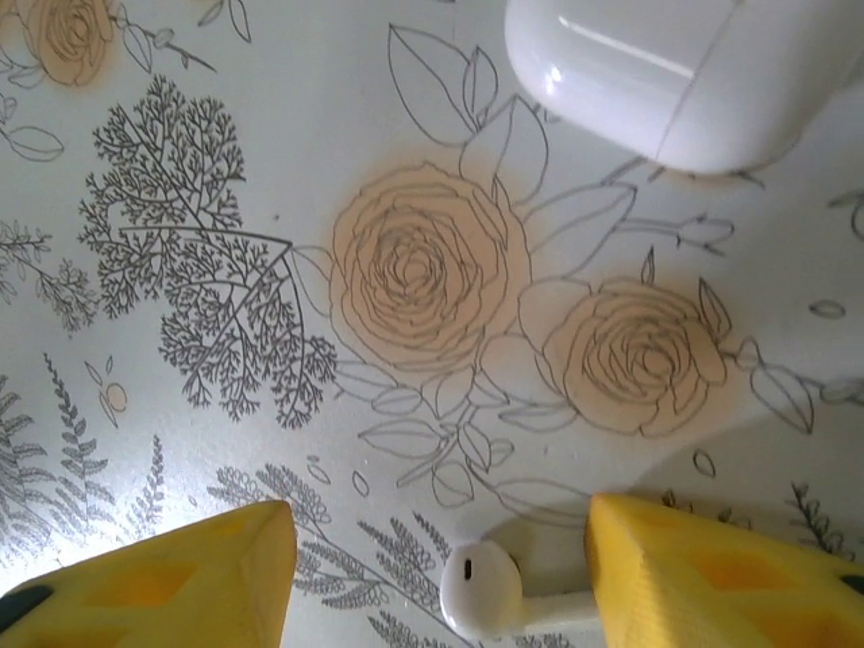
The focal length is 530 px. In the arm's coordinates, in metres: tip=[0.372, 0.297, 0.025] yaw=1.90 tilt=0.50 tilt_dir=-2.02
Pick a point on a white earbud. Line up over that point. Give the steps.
White earbud: pixel (483, 606)
Where the gripper would land: (461, 501)
Offset right in the image: about 0.007 m
Offset up in the image: about -0.015 m
Image right, in the arm's axes = (cos(yaw), sin(yaw)) = (cos(1.90), sin(1.90)) = (-0.323, 0.946)
Image up, in the arm's axes = (-sin(yaw), cos(yaw)) = (-0.946, -0.323)
Move = offset right * image right + offset up * image up = 0.007 * (-0.323, 0.946) + (-0.015) * (-0.946, -0.323) = (0.012, 0.011) m
Target = tip + move = (0.372, 0.297) + (0.012, 0.011) = (0.384, 0.308) m
Length of the move = sqrt(0.012^2 + 0.011^2) = 0.016 m
Lined up already (within 0.02 m)? 0.016 < 0.02, so yes
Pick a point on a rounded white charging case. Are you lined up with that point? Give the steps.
Rounded white charging case: pixel (706, 87)
Where the gripper would land: (461, 501)
Offset right in the image: about 0.038 m
Offset up in the image: about 0.066 m
Image right, in the arm's axes = (cos(yaw), sin(yaw)) = (cos(1.90), sin(1.90)) = (-0.323, 0.946)
Image up, in the arm's axes = (-sin(yaw), cos(yaw)) = (-0.946, -0.323)
Move = offset right * image right + offset up * image up = 0.038 * (-0.323, 0.946) + 0.066 * (-0.946, -0.323) = (-0.075, 0.015) m
Target = tip + move = (0.372, 0.297) + (-0.075, 0.015) = (0.297, 0.312) m
Length of the move = sqrt((-0.075)^2 + 0.015^2) = 0.076 m
Lined up (within 0.02 m)? 0.076 >= 0.02, so no
